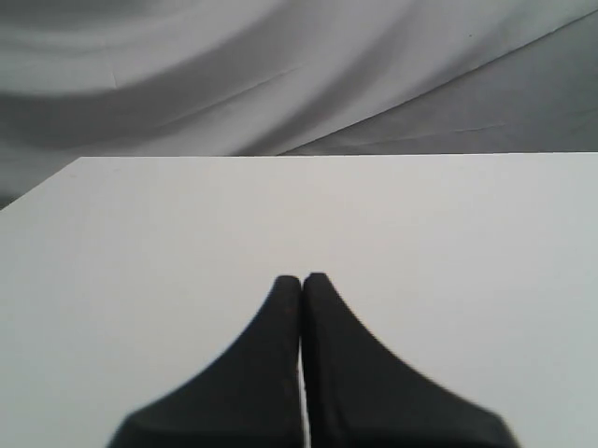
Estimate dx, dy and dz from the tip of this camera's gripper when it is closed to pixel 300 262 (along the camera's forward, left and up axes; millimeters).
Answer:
(377, -2, -33)

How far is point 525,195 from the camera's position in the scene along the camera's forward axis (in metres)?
0.570

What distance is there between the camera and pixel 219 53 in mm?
1173

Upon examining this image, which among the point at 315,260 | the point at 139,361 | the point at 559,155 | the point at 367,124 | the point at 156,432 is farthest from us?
the point at 367,124

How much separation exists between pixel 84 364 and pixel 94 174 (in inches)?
17.37

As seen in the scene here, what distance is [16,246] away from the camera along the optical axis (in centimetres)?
58.6

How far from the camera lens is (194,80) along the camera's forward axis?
1216mm

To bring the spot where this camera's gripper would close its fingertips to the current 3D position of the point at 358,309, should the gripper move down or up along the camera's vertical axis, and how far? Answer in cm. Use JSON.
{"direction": "down", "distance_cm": 6.6}

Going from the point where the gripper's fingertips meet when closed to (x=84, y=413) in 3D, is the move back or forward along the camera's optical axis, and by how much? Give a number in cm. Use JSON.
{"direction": "forward", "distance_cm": 23.6}

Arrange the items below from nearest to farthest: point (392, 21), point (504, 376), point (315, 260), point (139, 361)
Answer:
1. point (504, 376)
2. point (139, 361)
3. point (315, 260)
4. point (392, 21)

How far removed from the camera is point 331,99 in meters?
1.229

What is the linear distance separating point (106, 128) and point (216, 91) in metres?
0.326

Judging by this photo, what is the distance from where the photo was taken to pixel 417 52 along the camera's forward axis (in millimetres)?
1157

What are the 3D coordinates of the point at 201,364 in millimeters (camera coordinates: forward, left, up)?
(386, 80, -135)

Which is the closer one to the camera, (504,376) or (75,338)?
(504,376)

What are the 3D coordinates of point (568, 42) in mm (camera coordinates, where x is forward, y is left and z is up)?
(1126, -657, 389)

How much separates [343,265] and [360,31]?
0.813 meters

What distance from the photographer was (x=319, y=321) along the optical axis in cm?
9.0

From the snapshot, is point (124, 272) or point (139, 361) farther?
point (124, 272)

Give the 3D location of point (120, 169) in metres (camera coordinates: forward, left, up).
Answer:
(0.777, 0.298, 0.057)

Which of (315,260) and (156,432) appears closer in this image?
(156,432)

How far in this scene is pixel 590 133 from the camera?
120.5 centimetres

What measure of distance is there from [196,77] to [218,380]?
1.221 m

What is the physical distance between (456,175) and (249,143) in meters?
0.775

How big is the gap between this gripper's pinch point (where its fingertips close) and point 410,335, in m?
0.297

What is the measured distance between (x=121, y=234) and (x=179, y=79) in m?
0.726

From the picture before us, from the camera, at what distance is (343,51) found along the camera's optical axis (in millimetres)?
1154
